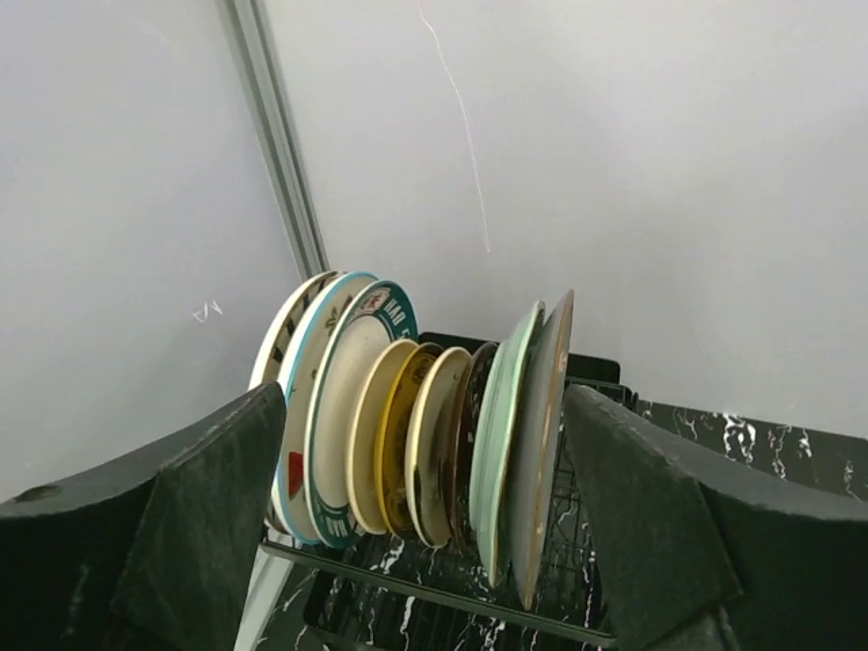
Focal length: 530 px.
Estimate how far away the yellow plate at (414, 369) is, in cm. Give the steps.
Physical size ≈ 12.5 cm
Edges: (389, 528), (415, 350)
Apparent size = √((415 - 389)² + (528 - 350)²) = 180 px
Depth = focal length × physical size / apparent size = 530 × 12.5 / 180 = 36.8 cm
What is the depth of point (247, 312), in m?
0.592
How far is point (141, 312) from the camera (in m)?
0.448
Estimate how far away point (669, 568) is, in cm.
8.7
